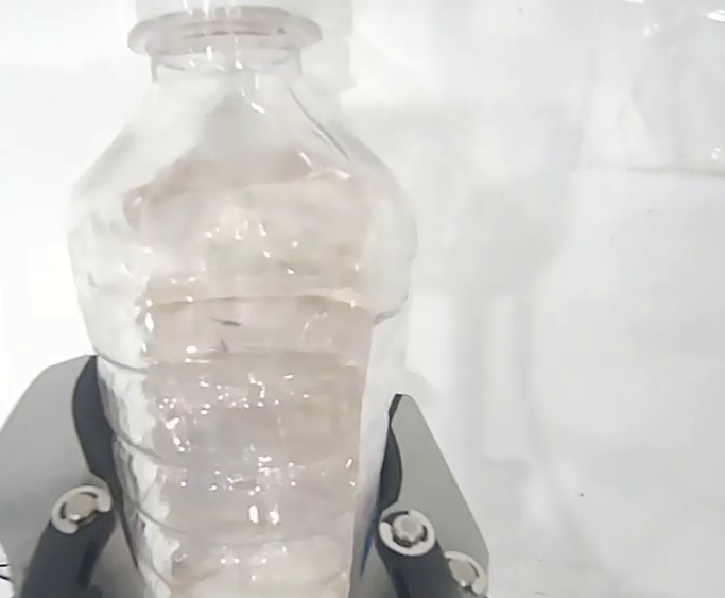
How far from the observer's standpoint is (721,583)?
16.2 cm

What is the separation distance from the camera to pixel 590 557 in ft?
0.54

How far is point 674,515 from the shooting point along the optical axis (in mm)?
161

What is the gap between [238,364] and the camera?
0.252ft

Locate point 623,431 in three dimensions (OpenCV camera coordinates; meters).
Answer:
(0.077, 0.040, 0.163)

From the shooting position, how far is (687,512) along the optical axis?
160 millimetres

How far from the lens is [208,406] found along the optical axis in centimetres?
7.7

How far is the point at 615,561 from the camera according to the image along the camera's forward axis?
0.16 meters

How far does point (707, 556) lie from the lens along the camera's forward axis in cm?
16.1

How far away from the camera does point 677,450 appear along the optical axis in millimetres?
160
